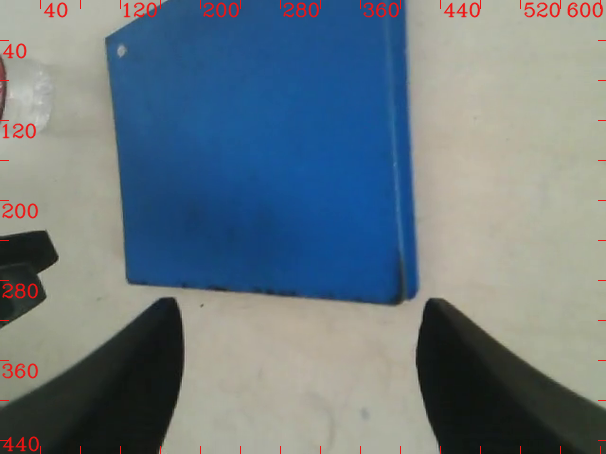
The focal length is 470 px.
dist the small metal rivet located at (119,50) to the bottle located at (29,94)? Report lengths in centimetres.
About 12.7 centimetres, straight-line.

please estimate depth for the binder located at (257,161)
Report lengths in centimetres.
Roughly 20.5 centimetres from the viewpoint.

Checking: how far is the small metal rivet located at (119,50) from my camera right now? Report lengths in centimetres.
Close to 27.9 centimetres.

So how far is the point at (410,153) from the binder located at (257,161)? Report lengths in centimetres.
I'd say 6.9 centimetres.

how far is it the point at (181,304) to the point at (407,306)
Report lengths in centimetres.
Roughly 14.4 centimetres in a straight line.

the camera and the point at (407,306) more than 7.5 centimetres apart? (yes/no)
Yes

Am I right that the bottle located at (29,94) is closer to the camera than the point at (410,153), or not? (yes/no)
No

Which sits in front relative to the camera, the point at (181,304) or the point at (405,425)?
The point at (405,425) is closest.

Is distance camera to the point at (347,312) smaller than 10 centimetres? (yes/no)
No

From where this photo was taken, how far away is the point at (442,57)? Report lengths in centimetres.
Approximately 16.3 centimetres.

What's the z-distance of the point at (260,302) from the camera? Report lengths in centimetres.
I'd estimate 22.3 centimetres.

